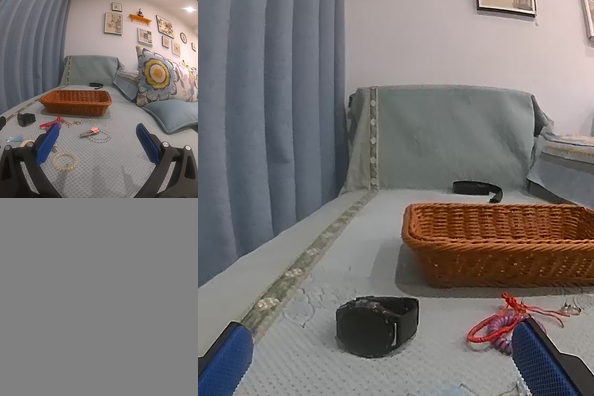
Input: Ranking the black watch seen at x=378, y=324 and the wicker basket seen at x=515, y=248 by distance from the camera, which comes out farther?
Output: The wicker basket.
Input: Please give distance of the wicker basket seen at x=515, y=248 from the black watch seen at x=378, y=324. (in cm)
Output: 15.7 cm.
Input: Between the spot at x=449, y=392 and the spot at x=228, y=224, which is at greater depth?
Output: The spot at x=228, y=224.
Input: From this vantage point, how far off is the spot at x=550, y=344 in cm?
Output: 8.3 cm.
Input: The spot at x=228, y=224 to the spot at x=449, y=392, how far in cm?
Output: 52.8 cm.
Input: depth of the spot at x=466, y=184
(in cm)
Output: 118.4 cm.
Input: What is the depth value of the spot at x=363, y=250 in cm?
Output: 48.1 cm.
